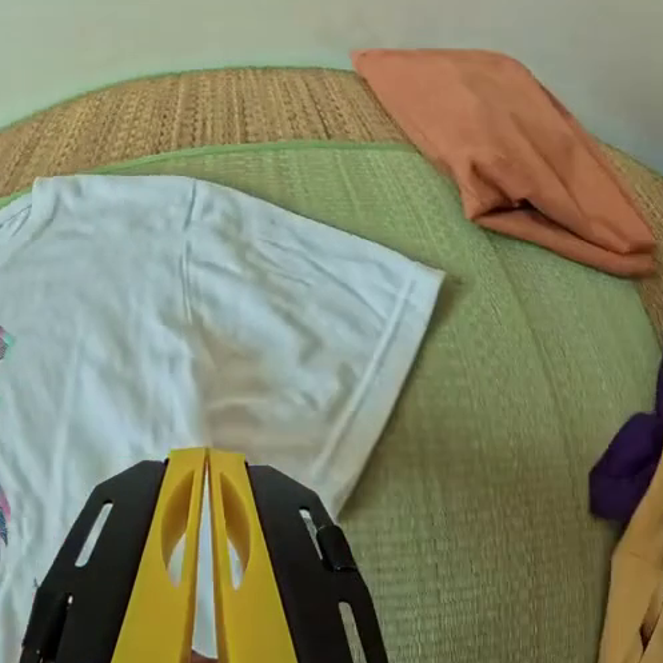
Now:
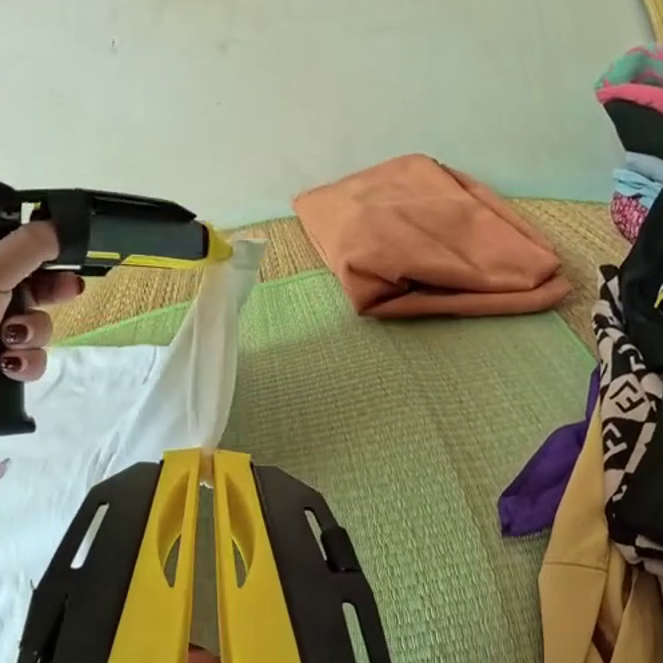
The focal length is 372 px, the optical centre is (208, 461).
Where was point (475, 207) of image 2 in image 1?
[575, 143]
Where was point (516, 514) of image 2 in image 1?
[603, 494]
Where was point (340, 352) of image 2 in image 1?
[447, 256]
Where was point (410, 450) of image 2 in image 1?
[522, 397]
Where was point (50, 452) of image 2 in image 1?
[63, 319]
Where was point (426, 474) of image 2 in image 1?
[536, 428]
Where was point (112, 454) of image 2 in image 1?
[166, 337]
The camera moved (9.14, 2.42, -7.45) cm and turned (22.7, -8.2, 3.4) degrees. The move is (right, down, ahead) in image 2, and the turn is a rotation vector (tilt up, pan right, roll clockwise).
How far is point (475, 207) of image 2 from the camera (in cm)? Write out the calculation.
In image 1: (575, 143)
Lens distortion: too large to triangulate
Estimated depth ≈ 32.4 cm
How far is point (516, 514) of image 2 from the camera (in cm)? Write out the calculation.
In image 1: (603, 494)
Lens distortion: too large to triangulate
Estimated depth ≈ 17.9 cm
